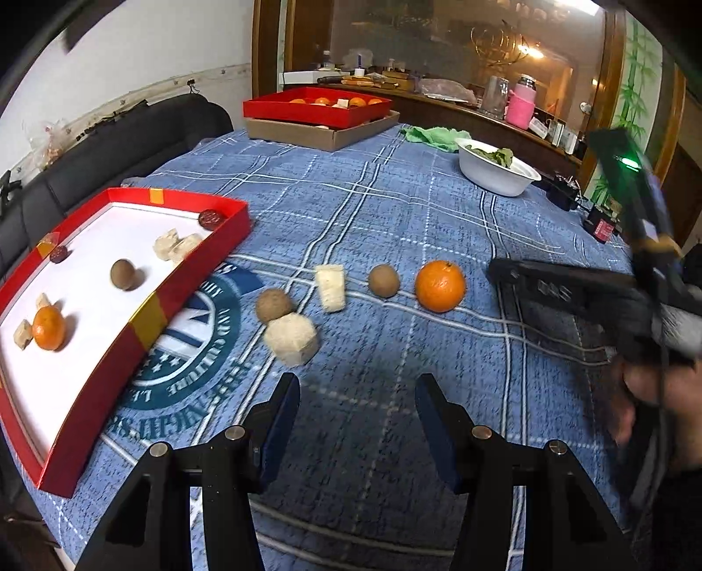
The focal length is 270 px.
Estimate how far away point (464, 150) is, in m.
0.32
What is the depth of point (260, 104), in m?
0.38
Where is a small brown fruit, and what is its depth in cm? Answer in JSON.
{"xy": [384, 280], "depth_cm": 17.3}
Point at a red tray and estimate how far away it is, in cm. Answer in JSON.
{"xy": [274, 106], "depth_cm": 37.2}
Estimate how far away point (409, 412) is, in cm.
13.3
